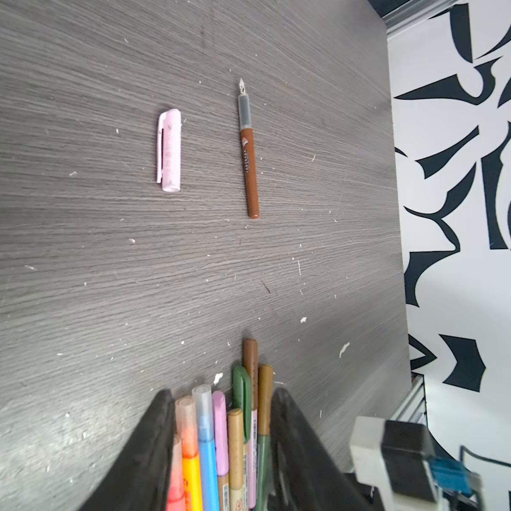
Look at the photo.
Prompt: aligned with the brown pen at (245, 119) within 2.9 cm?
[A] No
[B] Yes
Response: A

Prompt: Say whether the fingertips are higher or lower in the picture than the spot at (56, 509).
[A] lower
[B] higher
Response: B

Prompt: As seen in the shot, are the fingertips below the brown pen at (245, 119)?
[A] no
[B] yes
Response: B

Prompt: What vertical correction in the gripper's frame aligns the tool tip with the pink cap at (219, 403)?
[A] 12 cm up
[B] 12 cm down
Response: B

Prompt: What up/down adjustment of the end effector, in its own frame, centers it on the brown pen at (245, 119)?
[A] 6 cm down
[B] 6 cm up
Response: B

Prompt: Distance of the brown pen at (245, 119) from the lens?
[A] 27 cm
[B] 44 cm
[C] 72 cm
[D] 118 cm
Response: A

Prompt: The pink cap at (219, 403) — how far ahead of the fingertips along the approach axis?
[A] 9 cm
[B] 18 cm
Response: A

